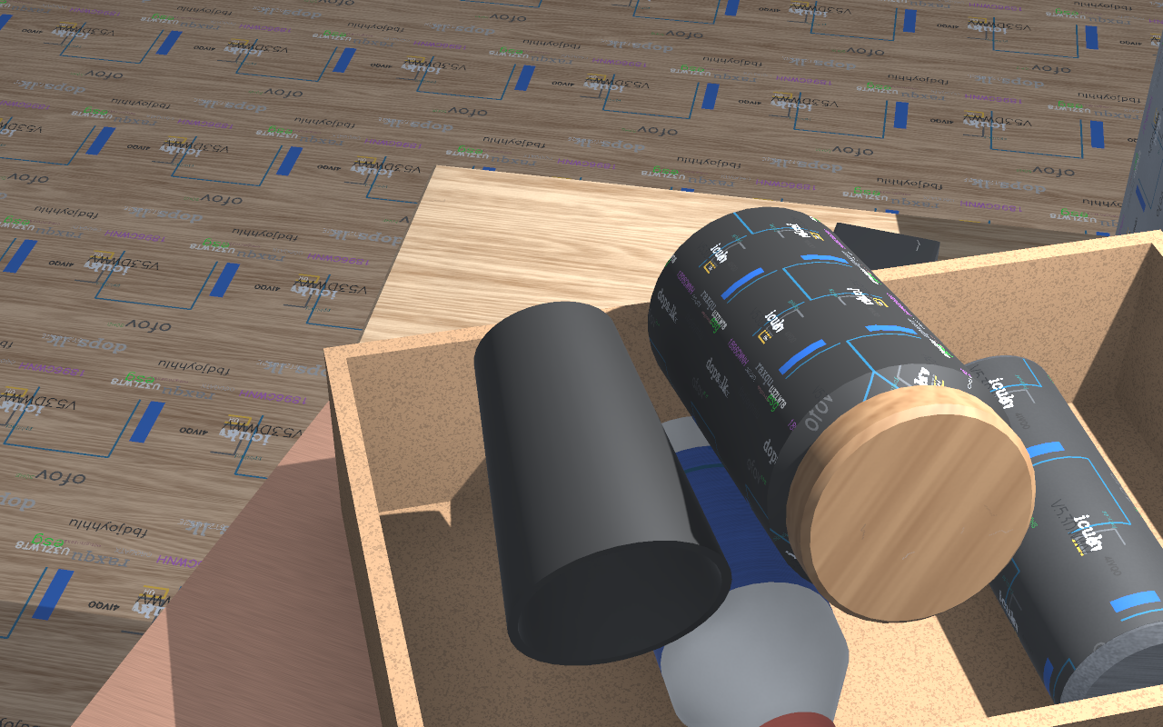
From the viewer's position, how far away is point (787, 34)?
88.24 inches

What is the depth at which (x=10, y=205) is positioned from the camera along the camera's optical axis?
195.9 centimetres

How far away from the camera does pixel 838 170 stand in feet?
6.613

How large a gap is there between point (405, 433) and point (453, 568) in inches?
1.92

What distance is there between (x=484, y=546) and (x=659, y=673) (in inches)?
3.21

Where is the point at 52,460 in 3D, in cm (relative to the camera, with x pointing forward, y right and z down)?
(165.7, -47.4, 8.7)

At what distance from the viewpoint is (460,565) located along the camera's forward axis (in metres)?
0.632

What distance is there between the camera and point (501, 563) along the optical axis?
1.727ft

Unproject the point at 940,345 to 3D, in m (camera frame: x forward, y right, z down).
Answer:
(0.513, 0.100, -0.005)

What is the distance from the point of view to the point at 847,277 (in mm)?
542

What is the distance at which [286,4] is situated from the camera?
7.526 feet

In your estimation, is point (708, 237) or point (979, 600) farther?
point (979, 600)

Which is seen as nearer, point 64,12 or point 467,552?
point 467,552

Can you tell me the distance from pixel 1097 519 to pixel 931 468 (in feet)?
0.392

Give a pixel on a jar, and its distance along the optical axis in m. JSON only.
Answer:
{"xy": [840, 417], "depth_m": 0.481}

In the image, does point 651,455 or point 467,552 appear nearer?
point 651,455

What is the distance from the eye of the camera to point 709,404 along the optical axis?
541 millimetres

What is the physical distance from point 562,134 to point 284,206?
1.071 ft
